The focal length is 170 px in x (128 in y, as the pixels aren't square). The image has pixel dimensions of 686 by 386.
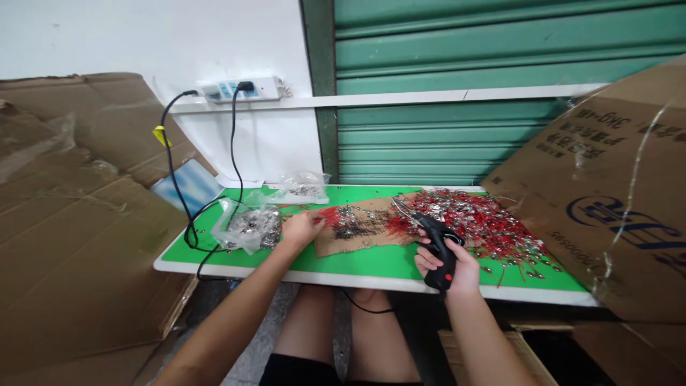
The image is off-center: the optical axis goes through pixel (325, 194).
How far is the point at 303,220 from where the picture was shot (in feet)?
1.27

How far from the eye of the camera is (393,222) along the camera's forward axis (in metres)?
0.45

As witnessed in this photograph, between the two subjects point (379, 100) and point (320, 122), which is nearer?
point (379, 100)

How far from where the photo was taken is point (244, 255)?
43.4 cm

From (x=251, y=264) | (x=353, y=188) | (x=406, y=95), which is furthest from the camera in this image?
(x=353, y=188)

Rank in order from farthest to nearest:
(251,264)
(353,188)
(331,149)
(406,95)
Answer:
(353,188) > (331,149) > (251,264) > (406,95)

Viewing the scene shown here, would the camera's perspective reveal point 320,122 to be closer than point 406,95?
No

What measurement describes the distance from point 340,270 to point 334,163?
41.5cm

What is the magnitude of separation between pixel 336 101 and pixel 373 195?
36.3 centimetres

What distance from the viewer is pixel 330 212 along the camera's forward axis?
0.50 m

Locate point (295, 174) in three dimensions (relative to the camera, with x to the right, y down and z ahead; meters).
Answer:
(-0.105, -0.092, 0.586)

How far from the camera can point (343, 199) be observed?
0.55 metres

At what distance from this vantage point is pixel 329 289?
18.72 inches

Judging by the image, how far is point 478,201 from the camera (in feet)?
1.66

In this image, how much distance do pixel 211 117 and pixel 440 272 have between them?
720 millimetres

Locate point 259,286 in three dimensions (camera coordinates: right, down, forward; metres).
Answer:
(-0.107, 0.199, 0.271)

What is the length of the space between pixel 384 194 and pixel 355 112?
13.06 inches

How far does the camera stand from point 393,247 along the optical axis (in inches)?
15.84

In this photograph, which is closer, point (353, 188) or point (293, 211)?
point (293, 211)

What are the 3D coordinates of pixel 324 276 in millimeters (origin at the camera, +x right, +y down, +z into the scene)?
(-3, 233, 358)

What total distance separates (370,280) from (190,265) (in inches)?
18.11

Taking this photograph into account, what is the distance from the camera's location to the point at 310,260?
15.68 inches

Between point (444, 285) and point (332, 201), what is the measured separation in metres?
0.36
